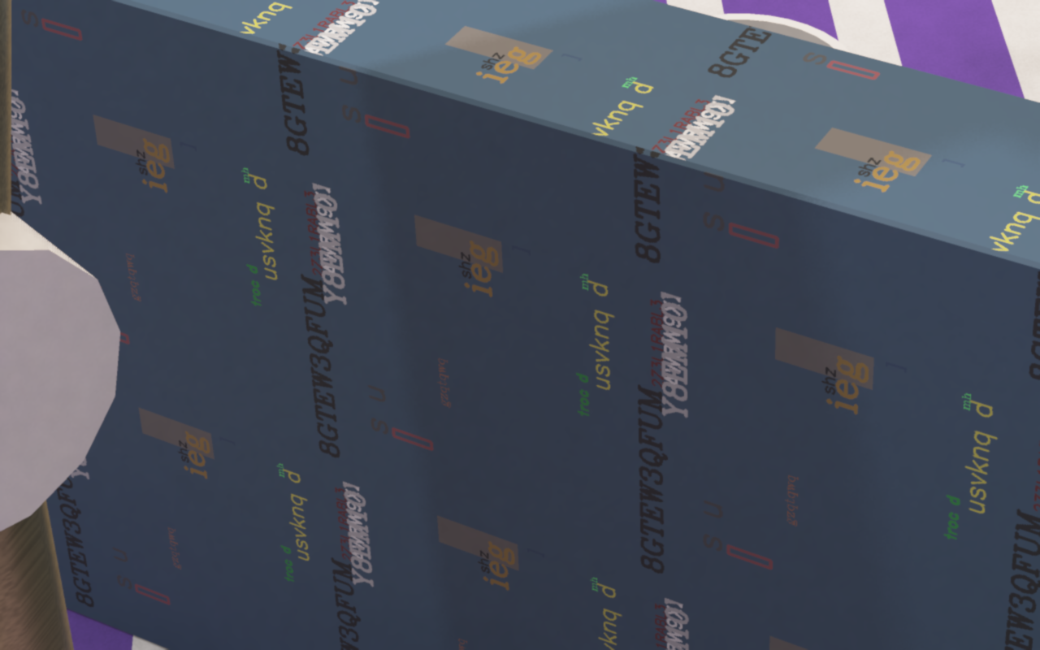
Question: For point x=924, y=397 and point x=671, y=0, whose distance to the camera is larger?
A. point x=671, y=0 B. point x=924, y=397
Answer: A. point x=671, y=0

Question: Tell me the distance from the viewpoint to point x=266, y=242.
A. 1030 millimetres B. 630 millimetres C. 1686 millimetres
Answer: B. 630 millimetres

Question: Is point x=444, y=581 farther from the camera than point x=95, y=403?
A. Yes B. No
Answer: A. Yes

